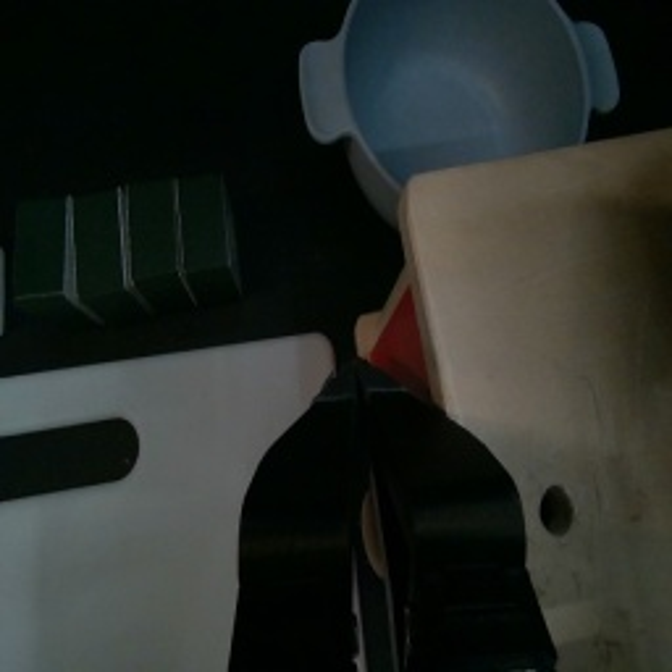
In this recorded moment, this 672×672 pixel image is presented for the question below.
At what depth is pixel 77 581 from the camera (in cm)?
19.3

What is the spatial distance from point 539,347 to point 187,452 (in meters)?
0.168

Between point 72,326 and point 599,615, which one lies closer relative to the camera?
point 599,615

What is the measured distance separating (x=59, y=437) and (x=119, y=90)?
158mm

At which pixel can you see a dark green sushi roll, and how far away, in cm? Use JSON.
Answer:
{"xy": [116, 242], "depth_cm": 19.4}

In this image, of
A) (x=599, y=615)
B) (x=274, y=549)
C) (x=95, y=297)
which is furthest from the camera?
(x=95, y=297)

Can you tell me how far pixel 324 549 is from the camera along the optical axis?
70 mm

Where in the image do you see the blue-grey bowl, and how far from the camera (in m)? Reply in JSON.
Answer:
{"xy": [468, 95], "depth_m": 0.251}

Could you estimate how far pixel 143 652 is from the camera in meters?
0.189

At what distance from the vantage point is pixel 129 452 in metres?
0.206

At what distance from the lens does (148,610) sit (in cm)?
19.3

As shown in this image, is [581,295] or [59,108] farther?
[59,108]

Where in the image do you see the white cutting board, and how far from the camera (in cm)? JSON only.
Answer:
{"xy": [158, 434], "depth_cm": 20.9}

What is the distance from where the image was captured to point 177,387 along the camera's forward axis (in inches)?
8.46

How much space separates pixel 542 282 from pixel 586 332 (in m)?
0.016

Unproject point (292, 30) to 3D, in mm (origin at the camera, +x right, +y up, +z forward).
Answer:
(-27, 151, 268)

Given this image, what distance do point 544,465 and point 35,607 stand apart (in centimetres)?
22.2

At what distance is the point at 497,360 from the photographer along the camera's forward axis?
0.108 m

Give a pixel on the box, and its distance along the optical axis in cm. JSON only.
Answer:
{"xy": [565, 305], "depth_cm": 11.3}

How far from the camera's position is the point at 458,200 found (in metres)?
0.116

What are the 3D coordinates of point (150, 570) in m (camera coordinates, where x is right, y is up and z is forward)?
(-0.088, -0.085, 0.197)
